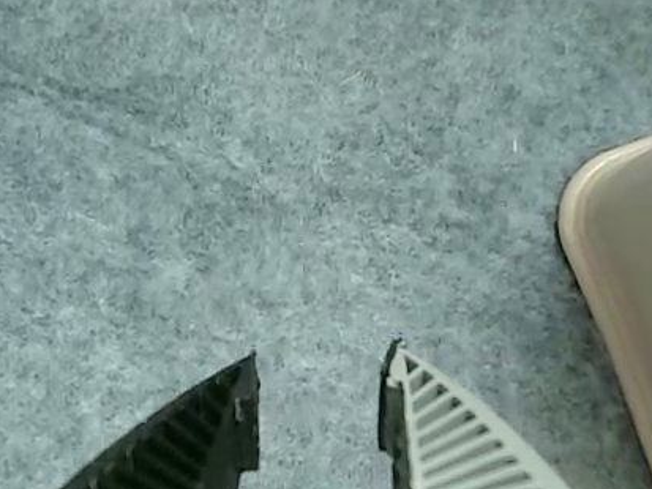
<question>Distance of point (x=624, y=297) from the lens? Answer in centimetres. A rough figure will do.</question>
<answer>~16 cm.</answer>
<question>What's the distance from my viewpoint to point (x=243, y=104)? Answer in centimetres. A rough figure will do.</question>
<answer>~18 cm.</answer>
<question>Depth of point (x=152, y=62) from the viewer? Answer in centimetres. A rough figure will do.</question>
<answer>~18 cm.</answer>
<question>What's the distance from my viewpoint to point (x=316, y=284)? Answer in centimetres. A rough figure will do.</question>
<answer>~17 cm.</answer>
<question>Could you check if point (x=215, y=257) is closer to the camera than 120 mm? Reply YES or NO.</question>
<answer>NO.</answer>
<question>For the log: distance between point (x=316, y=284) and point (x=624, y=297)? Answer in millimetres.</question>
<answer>~70 mm.</answer>
